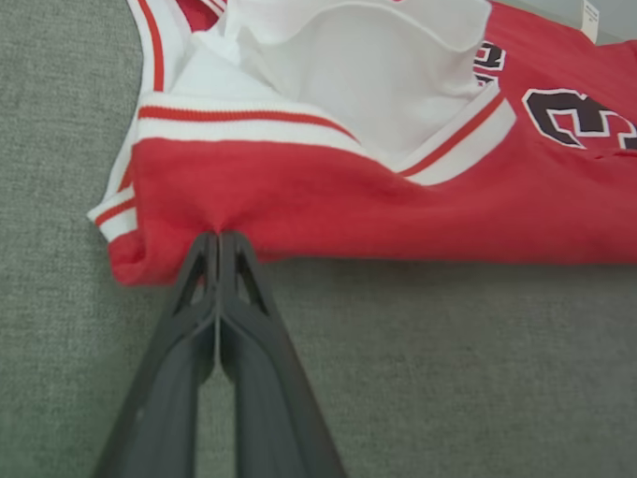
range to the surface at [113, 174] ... 131mm
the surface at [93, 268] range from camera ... 116mm
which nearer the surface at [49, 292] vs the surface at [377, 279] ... The surface at [49, 292]
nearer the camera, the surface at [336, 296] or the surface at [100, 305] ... The surface at [100, 305]
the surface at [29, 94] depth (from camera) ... 129mm
